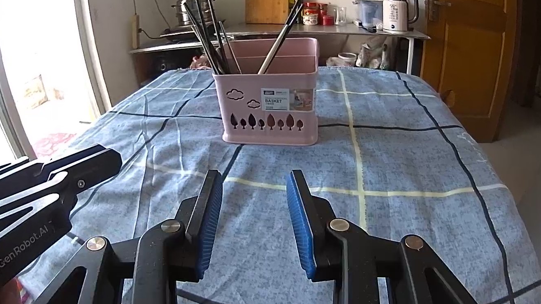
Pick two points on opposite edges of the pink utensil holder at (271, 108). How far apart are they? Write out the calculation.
Physical span ≈ 13.8 cm
Opposite edges: (217, 90), (314, 91)
Apparent span = √((314 - 217)² + (91 - 90)²) = 97 px
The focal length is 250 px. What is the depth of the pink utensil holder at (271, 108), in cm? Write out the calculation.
Distance from the camera = focal length × physical span / apparent span = 250 × 13.8 / 97 = 35.6 cm
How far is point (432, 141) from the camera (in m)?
0.319
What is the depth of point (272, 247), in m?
0.214
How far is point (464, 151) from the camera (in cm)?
27.8
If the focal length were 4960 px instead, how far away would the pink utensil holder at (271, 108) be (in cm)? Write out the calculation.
Distance from the camera = focal length × physical span / apparent span = 4960 × 13.8 / 97 = 705.6 cm
